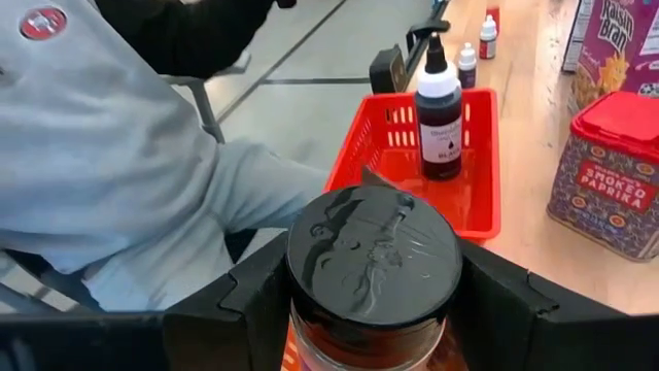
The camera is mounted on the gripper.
Input: Identify the one closer to the camera: the black-capped bottle or the black lid.
Output: black lid
Input: What gripper opening do I need for the black-capped bottle, in cm? Leave out the unit.
Output: 3.3
